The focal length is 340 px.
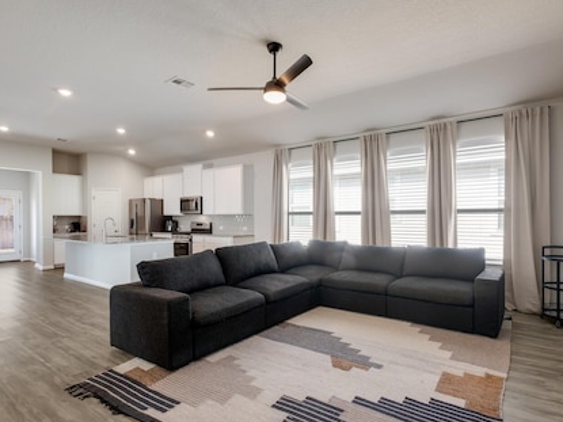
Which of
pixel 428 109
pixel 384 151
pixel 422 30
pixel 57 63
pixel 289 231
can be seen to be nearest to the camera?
pixel 422 30

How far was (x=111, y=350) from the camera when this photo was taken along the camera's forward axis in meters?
3.00

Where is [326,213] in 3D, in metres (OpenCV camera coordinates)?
(0.75, 0.05, 5.65)

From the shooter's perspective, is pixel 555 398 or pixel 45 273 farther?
pixel 45 273

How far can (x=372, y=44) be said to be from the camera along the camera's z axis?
297 centimetres

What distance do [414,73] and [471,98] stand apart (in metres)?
0.93

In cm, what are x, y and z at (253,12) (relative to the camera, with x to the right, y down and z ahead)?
(-20, -146, 259)

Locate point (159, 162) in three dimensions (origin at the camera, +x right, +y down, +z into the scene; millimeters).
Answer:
(-2928, -1171, 8526)

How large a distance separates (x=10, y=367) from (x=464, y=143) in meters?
5.24

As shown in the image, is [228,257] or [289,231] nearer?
[228,257]

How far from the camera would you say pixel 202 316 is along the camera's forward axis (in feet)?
9.04

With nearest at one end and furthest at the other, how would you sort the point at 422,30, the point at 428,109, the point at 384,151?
the point at 422,30
the point at 428,109
the point at 384,151

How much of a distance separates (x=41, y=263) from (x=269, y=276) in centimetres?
606

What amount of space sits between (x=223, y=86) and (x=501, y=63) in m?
2.83

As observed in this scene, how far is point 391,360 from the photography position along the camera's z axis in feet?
8.86

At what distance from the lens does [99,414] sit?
2.09 m

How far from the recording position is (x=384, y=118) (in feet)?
15.5

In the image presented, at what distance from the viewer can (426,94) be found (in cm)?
391

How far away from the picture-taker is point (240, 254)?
13.0 ft

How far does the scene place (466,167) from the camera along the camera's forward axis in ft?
14.5

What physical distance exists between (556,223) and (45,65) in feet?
18.9

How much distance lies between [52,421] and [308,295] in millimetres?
2634

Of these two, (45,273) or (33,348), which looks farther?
(45,273)
